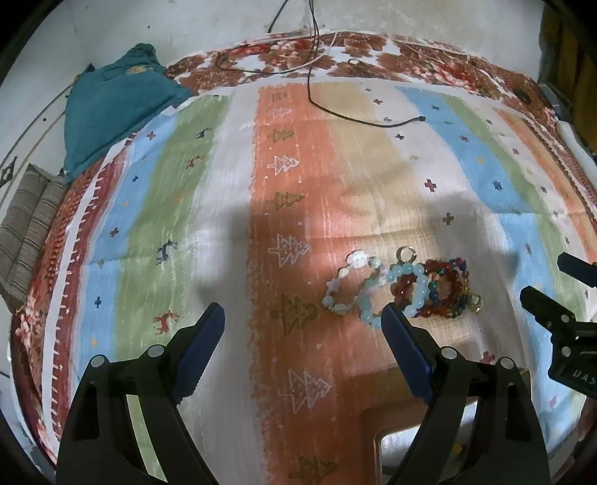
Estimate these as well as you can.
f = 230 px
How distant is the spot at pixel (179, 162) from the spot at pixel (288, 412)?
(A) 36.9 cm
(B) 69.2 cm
A

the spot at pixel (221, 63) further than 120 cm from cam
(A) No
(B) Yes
A

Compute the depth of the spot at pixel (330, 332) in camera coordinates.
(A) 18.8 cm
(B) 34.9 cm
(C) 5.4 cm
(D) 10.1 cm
A

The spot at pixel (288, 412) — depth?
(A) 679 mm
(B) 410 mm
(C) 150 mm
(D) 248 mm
C

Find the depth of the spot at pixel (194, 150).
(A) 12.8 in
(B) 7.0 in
A

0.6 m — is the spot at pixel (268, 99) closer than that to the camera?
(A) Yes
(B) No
A

